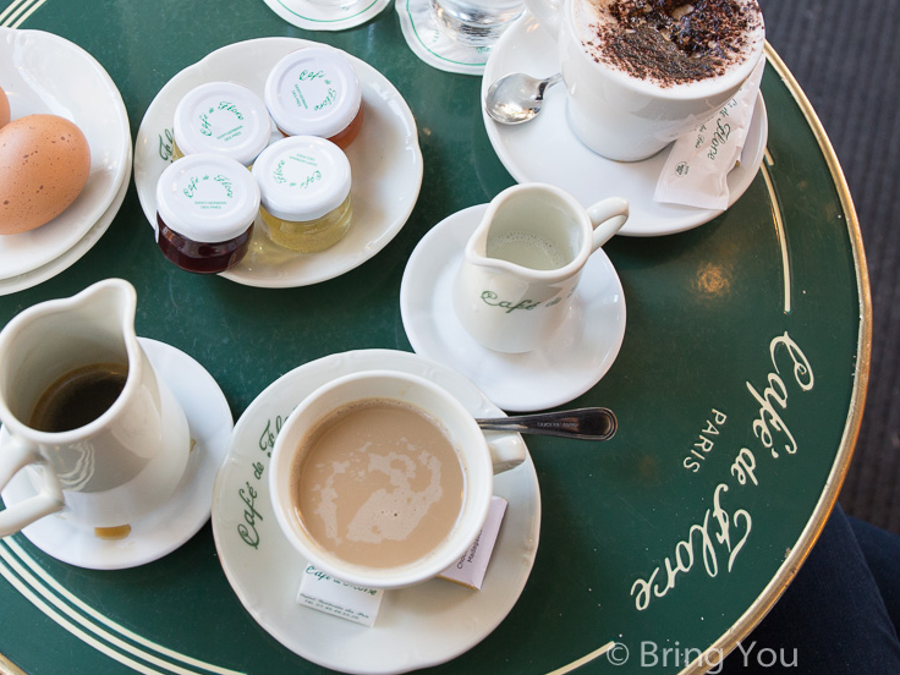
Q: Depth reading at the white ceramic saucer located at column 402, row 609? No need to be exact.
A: Roughly 610mm.
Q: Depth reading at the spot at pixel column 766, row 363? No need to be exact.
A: Roughly 691mm.
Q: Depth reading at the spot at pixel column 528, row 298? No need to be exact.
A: Roughly 617mm.
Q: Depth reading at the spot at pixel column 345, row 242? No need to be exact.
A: Roughly 682mm.
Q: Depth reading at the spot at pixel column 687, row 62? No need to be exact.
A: Roughly 654mm.
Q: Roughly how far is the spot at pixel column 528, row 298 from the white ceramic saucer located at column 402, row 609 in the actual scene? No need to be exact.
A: Roughly 152mm.
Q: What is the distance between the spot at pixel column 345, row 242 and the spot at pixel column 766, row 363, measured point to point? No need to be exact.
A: Roughly 224mm.
